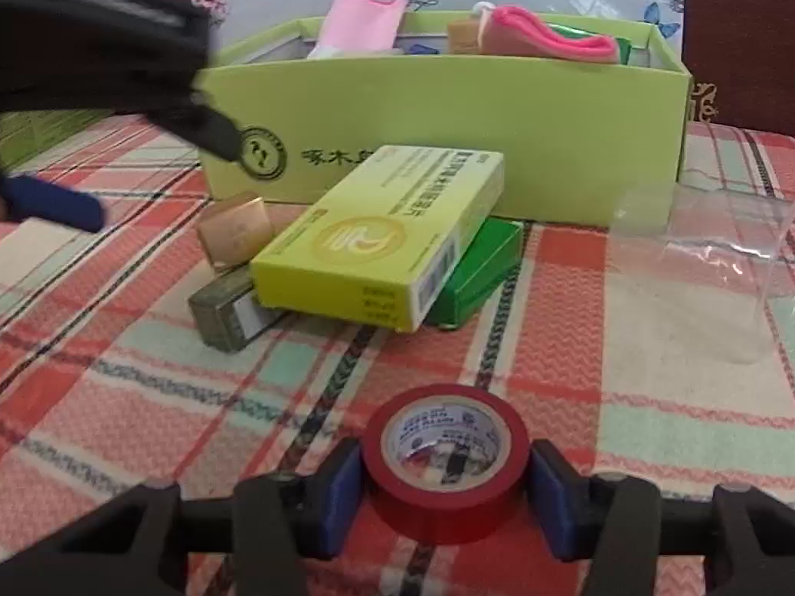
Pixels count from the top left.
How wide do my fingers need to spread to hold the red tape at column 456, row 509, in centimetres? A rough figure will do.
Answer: approximately 4 cm
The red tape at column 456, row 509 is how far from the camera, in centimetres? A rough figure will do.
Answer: approximately 12 cm
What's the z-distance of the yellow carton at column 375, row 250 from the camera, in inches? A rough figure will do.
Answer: approximately 8 in
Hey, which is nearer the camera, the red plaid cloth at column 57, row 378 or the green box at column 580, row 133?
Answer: the red plaid cloth
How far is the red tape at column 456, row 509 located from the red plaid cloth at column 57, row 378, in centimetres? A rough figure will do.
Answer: approximately 20 cm
